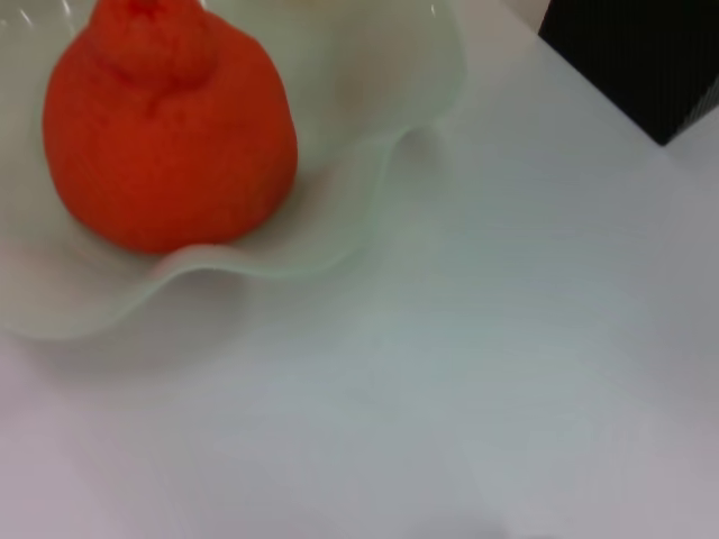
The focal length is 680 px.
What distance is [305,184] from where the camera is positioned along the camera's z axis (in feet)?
0.795

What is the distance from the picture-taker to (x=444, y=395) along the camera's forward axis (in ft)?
0.742

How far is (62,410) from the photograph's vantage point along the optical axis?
22.1 cm

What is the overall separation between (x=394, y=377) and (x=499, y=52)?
14.5cm

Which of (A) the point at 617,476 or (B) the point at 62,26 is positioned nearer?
(A) the point at 617,476

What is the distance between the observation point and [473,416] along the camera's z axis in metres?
0.224

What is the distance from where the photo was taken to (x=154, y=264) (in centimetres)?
22.7

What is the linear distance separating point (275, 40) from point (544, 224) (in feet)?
0.421

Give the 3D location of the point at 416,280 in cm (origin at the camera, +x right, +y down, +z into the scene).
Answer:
(2.3, 0.3, 24.2)

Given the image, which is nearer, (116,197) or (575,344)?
(116,197)

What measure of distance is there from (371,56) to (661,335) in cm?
14.0

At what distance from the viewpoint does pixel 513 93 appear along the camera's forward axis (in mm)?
276

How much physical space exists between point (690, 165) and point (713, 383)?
0.086m

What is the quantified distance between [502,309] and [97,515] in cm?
14.6

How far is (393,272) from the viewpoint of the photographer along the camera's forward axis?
243 millimetres

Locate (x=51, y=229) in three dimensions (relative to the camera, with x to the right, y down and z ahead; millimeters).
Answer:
(-102, -15, 234)

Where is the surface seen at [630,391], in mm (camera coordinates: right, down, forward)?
(92, 39, 229)

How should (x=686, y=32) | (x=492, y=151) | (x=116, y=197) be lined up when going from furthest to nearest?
(x=492, y=151), (x=686, y=32), (x=116, y=197)

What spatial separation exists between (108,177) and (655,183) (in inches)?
7.69

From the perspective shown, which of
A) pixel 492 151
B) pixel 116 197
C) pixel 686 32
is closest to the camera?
pixel 116 197

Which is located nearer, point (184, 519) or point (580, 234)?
point (184, 519)

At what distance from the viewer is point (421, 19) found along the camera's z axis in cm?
22.7

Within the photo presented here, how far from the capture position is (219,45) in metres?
0.203
